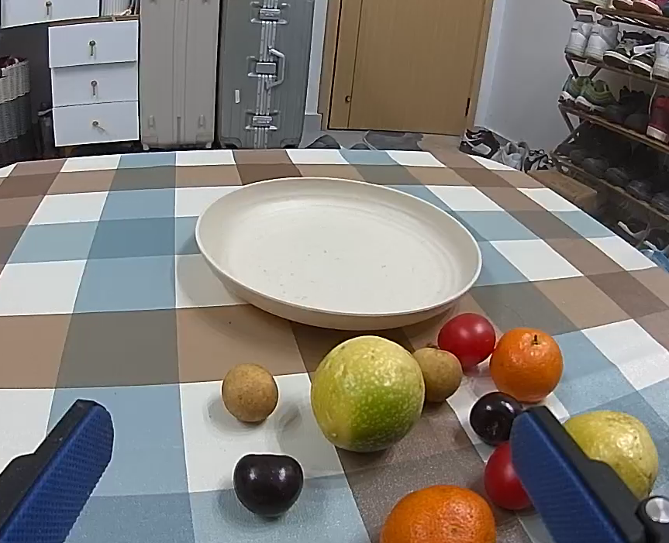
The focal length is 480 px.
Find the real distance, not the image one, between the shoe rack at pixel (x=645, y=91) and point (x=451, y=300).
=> 198.2 cm
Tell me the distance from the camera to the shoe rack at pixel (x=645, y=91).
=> 162.0 cm
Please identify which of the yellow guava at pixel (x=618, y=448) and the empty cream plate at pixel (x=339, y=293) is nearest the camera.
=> The yellow guava
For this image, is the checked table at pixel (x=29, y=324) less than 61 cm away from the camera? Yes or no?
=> Yes
